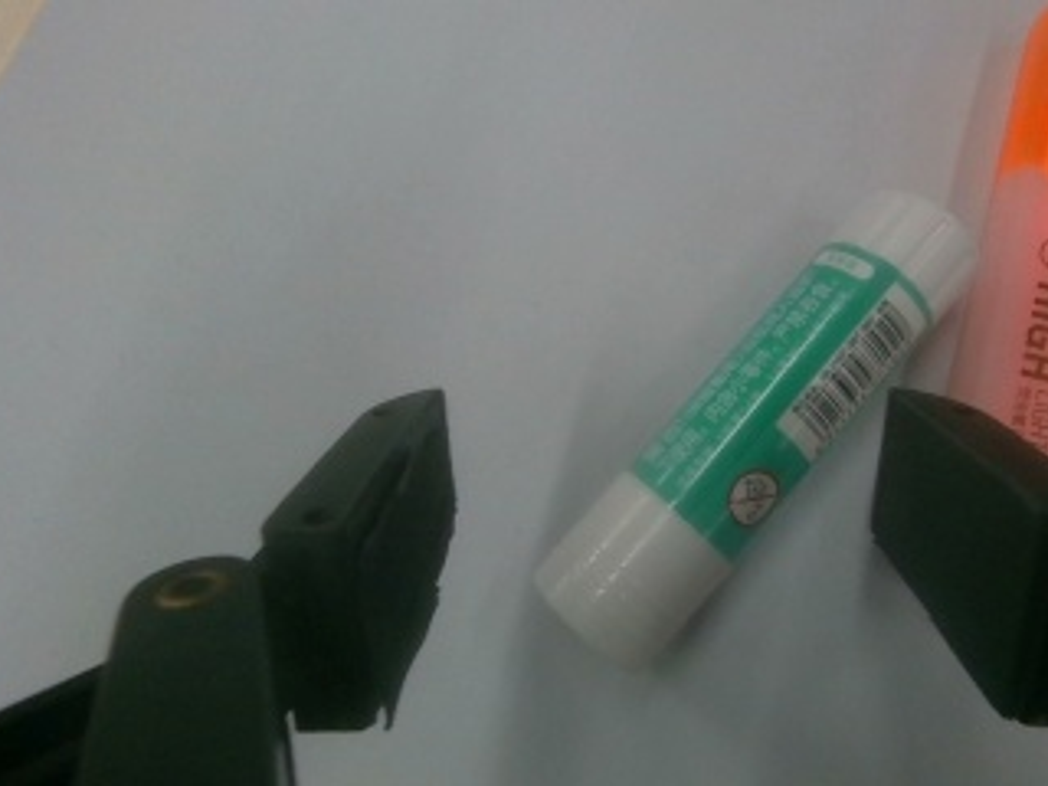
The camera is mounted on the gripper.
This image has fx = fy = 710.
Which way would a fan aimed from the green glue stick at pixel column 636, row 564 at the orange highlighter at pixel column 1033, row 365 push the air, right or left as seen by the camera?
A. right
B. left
A.
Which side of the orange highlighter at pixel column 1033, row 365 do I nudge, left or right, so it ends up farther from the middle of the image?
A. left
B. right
A.
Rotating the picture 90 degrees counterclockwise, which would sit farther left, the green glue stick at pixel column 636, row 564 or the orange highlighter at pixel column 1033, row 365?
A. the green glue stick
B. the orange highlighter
B.
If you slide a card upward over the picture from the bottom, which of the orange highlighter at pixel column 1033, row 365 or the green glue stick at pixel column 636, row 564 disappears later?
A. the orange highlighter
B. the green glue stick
A.
